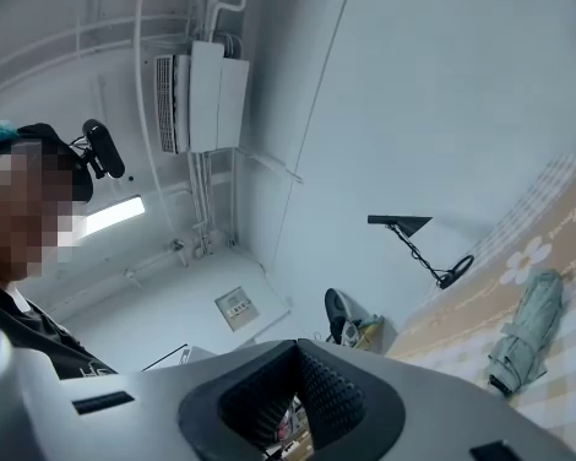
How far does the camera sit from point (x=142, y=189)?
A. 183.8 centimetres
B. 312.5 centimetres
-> A. 183.8 centimetres
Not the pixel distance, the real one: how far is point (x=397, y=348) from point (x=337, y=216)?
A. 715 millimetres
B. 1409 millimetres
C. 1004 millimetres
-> C. 1004 millimetres
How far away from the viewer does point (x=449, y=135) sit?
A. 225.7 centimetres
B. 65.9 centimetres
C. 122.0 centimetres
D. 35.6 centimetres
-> B. 65.9 centimetres
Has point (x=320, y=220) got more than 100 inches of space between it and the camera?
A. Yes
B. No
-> B. No
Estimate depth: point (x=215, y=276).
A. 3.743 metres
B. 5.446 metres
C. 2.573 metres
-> C. 2.573 metres
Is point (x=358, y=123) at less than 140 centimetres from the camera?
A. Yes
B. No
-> A. Yes
